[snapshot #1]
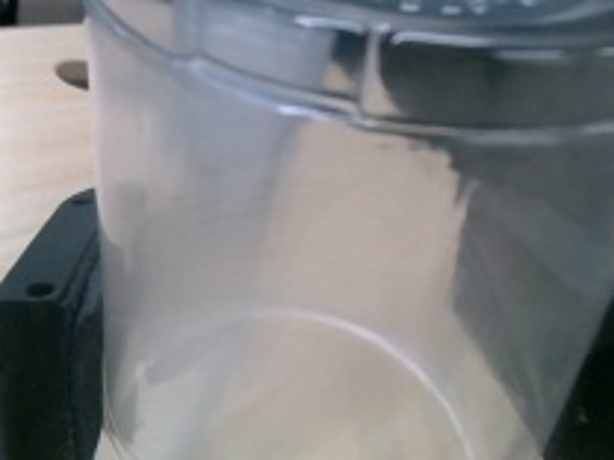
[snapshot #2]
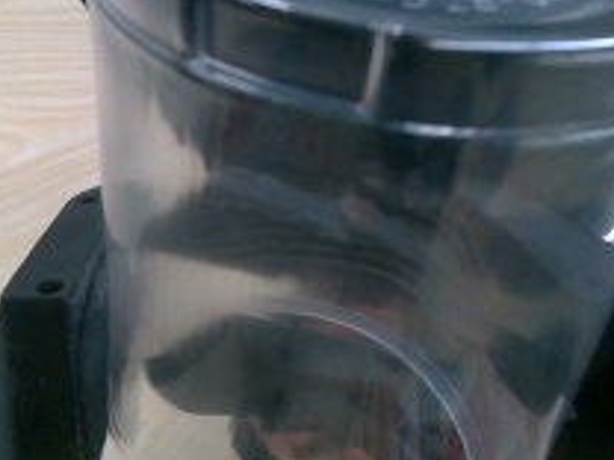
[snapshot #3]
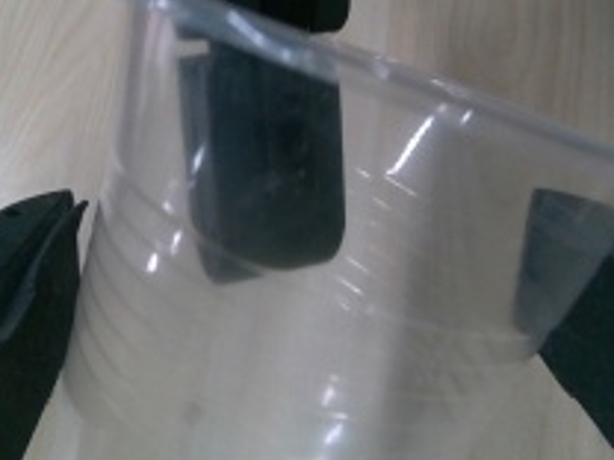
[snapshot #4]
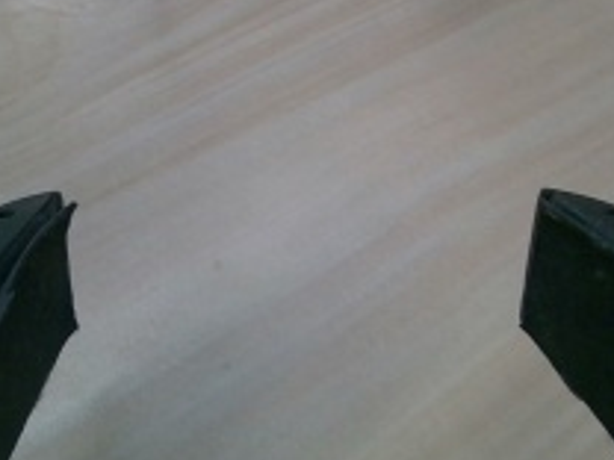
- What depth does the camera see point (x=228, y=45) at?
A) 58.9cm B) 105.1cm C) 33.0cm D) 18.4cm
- D
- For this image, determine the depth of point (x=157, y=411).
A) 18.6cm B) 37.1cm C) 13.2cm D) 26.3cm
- C
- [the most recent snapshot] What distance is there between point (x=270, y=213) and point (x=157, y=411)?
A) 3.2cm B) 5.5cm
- B
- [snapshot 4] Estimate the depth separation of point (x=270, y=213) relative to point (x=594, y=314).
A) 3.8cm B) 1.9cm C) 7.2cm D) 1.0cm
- C
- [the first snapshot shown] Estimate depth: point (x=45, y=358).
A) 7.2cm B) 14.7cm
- A
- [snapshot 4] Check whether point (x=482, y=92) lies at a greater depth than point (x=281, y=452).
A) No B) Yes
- B
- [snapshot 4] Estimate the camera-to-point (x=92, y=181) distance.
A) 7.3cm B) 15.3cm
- B
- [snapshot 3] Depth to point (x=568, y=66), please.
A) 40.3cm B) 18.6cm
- B
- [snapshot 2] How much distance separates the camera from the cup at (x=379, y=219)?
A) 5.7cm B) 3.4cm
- A
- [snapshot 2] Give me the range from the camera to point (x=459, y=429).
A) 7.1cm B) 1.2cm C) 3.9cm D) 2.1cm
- A
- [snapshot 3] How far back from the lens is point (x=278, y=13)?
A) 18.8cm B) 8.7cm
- B
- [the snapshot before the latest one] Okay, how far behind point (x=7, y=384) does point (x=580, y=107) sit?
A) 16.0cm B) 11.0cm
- B
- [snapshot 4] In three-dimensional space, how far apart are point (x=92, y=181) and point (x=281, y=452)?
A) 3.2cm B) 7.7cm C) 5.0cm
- B
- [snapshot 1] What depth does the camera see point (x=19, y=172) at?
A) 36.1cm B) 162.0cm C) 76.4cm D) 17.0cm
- A
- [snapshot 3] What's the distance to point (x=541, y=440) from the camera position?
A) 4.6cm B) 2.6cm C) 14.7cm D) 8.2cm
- C
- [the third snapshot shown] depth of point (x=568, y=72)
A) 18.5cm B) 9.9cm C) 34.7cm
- A
